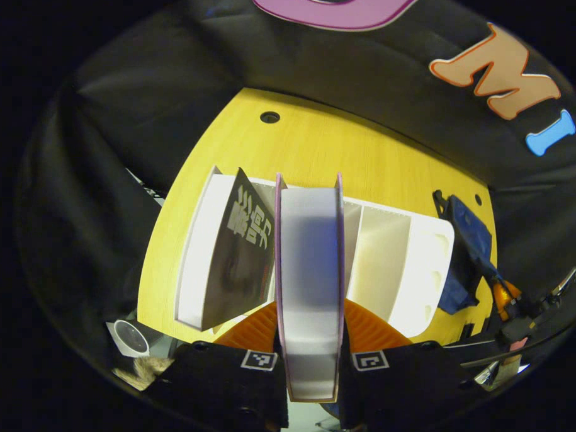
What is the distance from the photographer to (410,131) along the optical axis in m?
0.478

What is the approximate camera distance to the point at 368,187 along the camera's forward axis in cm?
48.0

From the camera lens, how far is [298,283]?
93 millimetres

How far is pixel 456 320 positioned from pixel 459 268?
0.746 feet

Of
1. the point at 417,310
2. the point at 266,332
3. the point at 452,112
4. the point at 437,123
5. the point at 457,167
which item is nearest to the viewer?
the point at 266,332

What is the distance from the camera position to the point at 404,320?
23.8 cm

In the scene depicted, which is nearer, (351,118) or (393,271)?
(393,271)

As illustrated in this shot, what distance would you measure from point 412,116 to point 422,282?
472 millimetres

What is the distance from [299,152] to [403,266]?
38.2cm

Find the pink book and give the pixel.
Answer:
(310, 288)

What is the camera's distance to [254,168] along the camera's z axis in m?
0.453

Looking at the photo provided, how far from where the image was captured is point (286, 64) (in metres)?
0.349

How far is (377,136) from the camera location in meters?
0.543

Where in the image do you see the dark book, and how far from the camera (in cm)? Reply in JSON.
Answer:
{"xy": [242, 250], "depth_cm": 20.1}

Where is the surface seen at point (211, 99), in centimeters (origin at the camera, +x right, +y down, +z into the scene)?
(-25.6, -41.3, 50.7)

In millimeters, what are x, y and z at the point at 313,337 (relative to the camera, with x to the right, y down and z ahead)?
(11, 71, 85)

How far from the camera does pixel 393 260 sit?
0.275m

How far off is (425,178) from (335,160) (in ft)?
1.041

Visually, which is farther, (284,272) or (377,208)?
(377,208)

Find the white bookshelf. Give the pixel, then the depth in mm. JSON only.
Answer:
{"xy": [390, 263], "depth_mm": 279}
